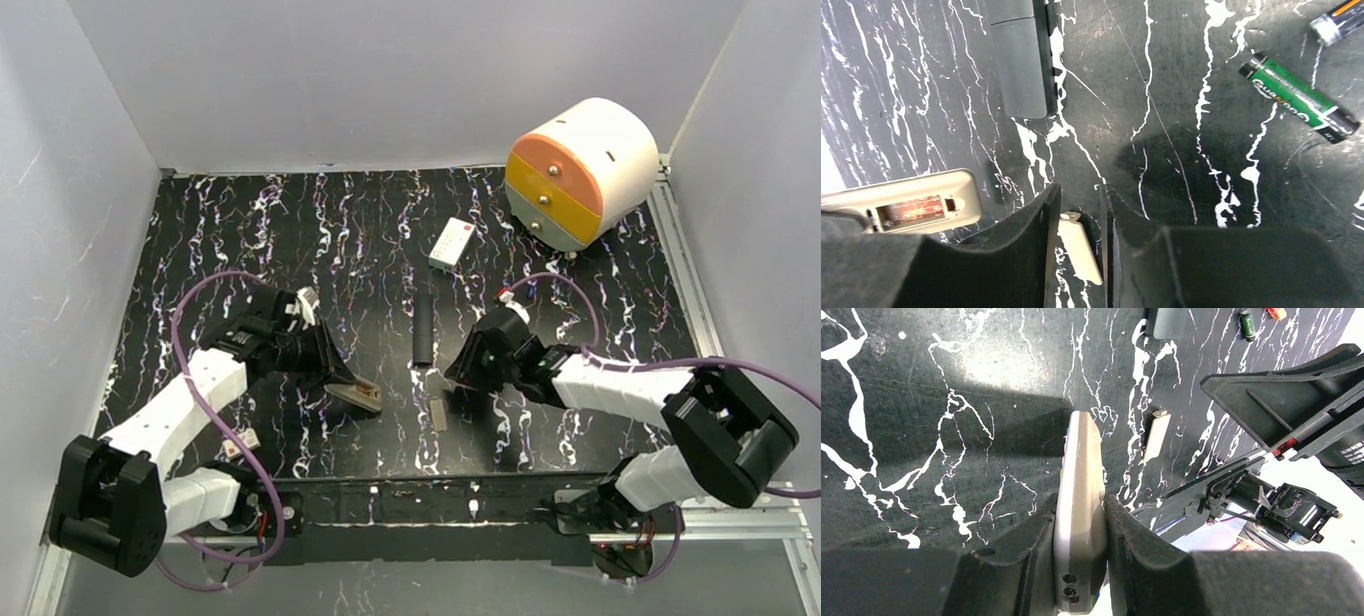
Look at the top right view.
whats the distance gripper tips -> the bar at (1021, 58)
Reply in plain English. Measured at the fingertips, my distance to the bar at (1021, 58) is 3.3 inches.
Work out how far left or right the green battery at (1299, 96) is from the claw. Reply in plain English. The lateral shift required before the jaws line up with the green battery at (1299, 96) is 3.2 inches right.
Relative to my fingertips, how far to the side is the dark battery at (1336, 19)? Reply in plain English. The horizontal offset in the image from the tool tip to the dark battery at (1336, 19) is 3.3 inches right.
